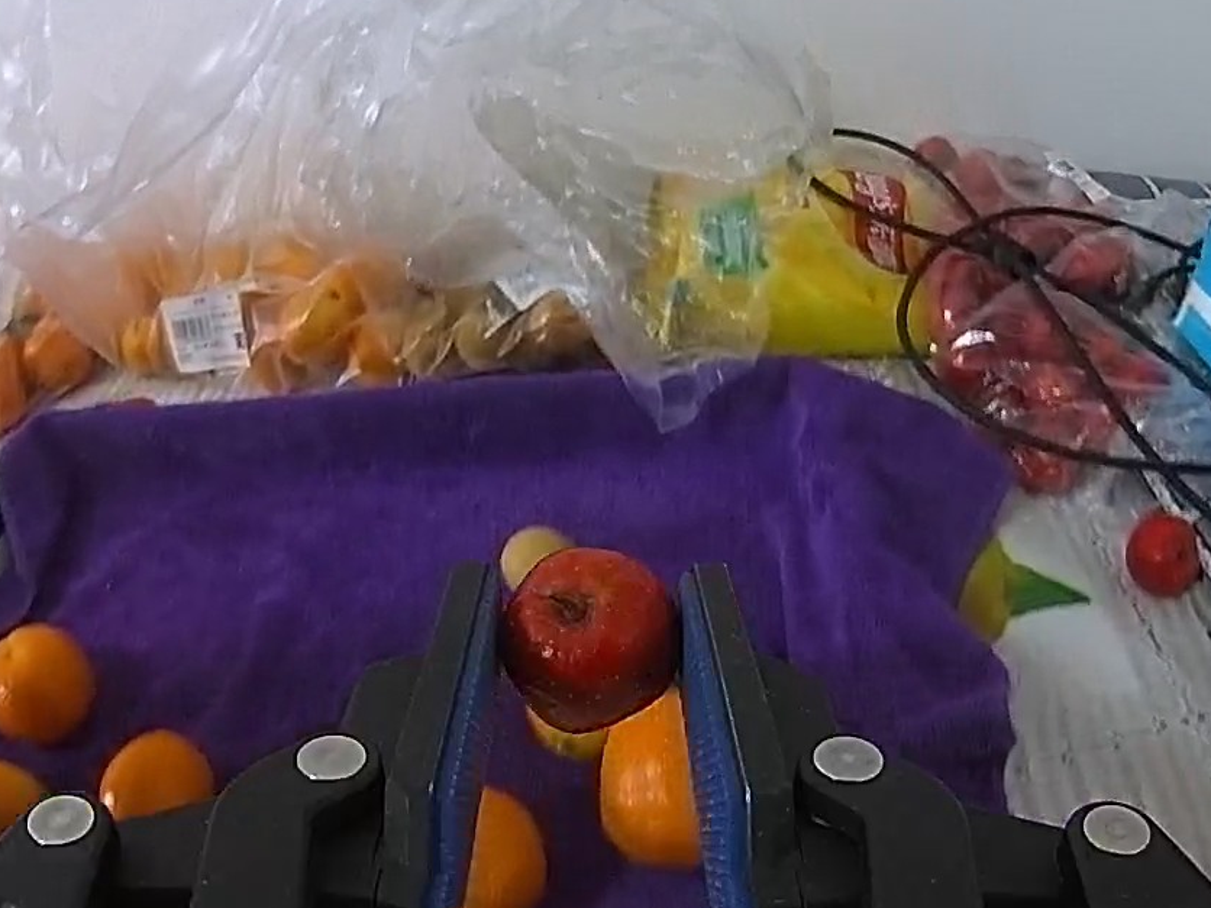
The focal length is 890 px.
Input: Which half of the photo could be discarded by mistake without losing the part of the purple cloth at x=229, y=556, left or right?
Output: right
Input: If a hand at the photo's centre reaches for the purple cloth at x=229, y=556, does it go left or right?
Output: left
